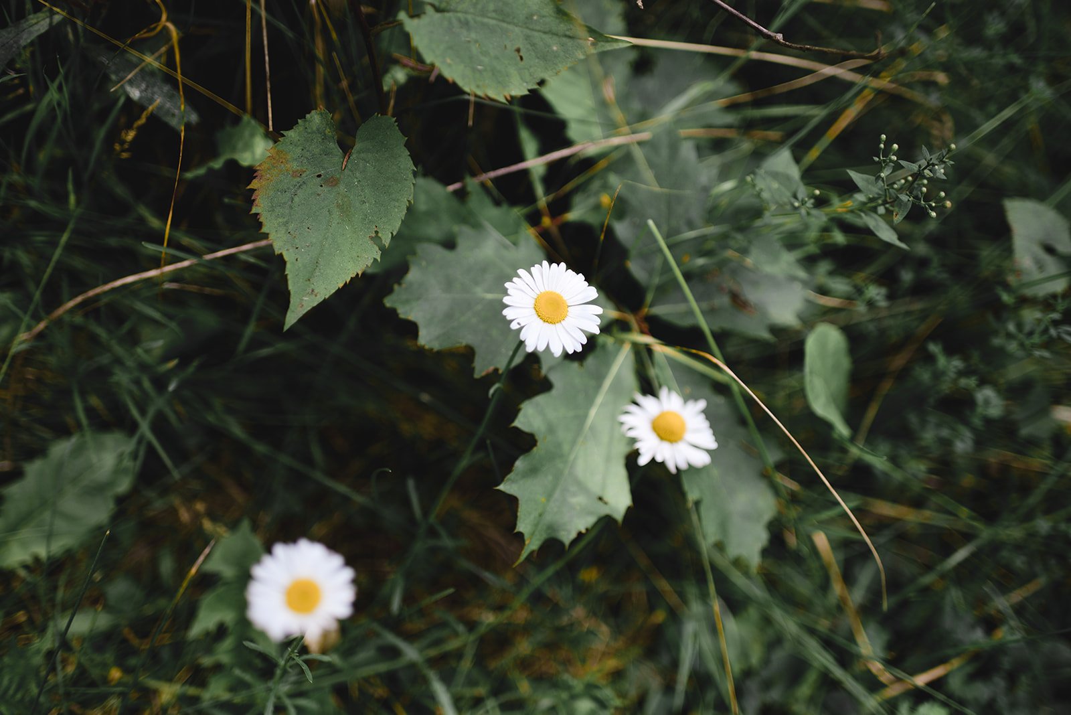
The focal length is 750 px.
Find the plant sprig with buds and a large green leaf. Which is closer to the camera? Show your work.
Plant sprig with buds: at (905, 181), depth ≈ 28.4 cm
Large green leaf: at (331, 203), depth ≈ 25.3 cm
Comparison: 25.3 < 28.4
Closer to the camera: large green leaf
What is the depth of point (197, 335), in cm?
35.4
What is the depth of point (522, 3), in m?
0.27
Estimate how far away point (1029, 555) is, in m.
0.38
